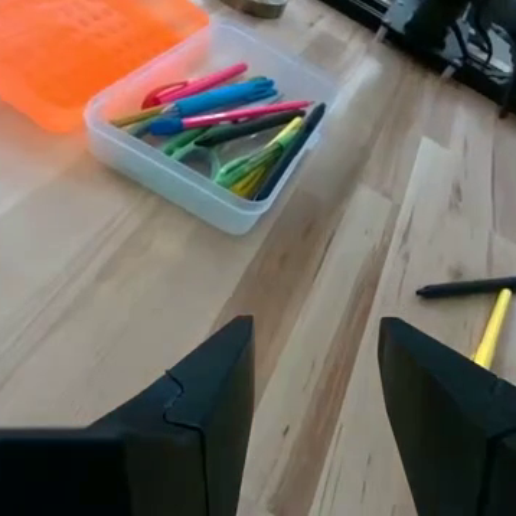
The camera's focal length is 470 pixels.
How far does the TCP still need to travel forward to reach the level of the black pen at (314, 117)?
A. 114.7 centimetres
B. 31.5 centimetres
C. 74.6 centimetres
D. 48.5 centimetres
B.
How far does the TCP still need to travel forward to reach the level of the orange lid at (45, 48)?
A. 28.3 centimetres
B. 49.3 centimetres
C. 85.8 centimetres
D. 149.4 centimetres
A.
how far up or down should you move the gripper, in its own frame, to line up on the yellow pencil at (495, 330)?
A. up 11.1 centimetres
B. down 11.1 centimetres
B.
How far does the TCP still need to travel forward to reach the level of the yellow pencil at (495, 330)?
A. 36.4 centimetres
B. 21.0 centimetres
B.
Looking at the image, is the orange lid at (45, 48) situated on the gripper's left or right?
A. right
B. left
B.
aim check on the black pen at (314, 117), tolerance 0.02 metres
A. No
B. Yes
A.
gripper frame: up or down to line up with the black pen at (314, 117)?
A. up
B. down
A.
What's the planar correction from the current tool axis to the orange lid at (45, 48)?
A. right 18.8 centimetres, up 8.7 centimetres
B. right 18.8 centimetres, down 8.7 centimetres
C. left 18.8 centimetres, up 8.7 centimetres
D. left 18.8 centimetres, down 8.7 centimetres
C.
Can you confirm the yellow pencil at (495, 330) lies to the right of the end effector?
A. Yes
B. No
A.
